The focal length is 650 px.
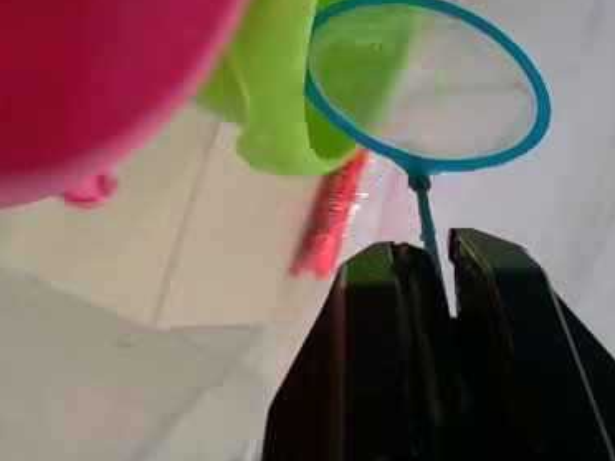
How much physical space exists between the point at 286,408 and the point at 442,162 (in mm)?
113

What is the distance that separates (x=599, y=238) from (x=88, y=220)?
0.566m

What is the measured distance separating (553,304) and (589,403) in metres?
0.013

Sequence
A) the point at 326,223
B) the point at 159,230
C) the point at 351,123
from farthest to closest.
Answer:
the point at 326,223 → the point at 159,230 → the point at 351,123

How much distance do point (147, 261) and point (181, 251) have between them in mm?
25

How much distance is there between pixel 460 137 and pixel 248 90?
0.194 ft

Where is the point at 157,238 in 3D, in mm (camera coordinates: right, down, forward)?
(-64, 4, 290)

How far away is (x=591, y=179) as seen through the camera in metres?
0.655

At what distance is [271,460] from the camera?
61 mm

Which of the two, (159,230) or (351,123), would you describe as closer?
(351,123)

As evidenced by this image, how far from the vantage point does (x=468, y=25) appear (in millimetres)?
210

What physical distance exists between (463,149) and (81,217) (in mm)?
138

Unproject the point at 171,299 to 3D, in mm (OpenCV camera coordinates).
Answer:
(-65, 34, 320)

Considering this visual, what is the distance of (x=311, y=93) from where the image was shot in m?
0.170

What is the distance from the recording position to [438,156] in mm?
164

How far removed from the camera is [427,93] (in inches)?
7.14

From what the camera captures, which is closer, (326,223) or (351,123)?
(351,123)

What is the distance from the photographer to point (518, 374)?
0.059 m

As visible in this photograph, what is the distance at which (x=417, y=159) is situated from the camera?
6.41 inches

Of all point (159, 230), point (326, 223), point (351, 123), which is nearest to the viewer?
point (351, 123)

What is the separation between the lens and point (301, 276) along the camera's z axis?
0.455 m

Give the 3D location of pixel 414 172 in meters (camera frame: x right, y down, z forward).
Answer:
(0.027, -0.015, 0.165)
